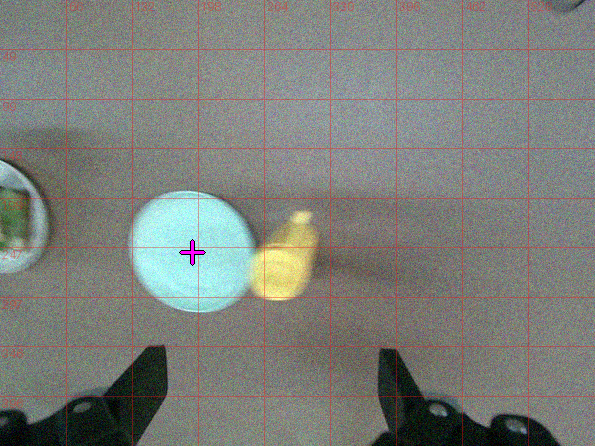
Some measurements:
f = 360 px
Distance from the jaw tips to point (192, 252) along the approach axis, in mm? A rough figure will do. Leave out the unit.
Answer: 417
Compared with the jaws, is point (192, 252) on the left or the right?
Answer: left
